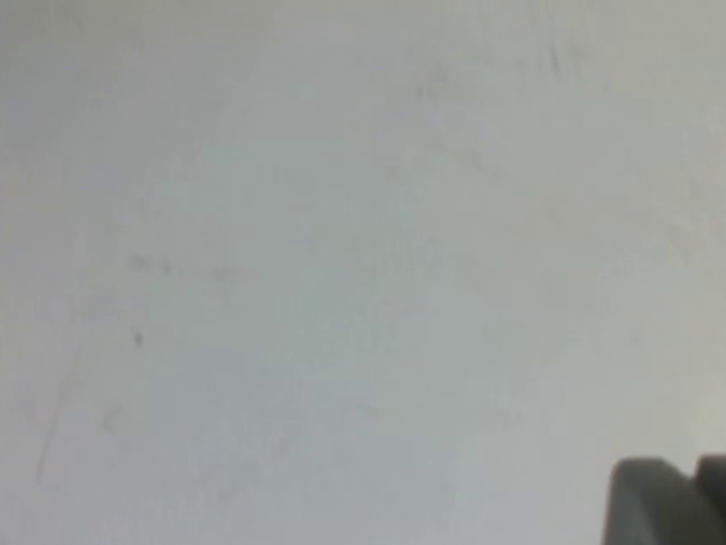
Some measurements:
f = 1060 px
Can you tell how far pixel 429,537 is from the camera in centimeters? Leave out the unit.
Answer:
32
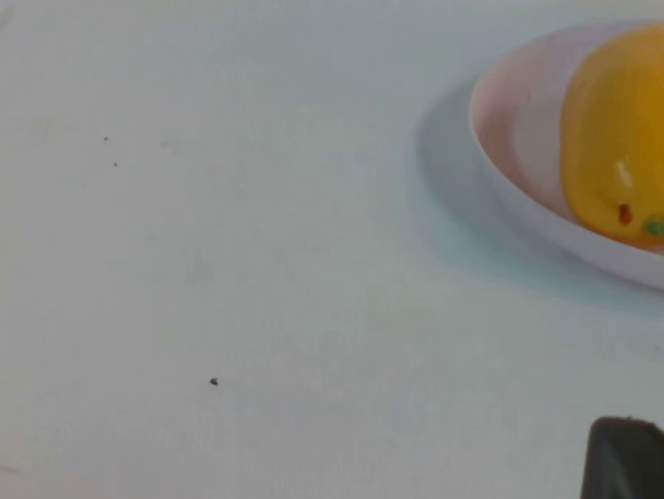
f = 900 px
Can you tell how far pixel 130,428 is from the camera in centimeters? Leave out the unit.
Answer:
27
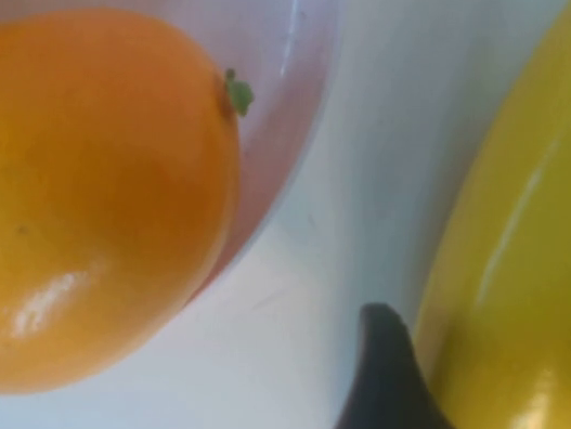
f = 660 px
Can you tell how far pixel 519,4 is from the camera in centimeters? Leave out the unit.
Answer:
15
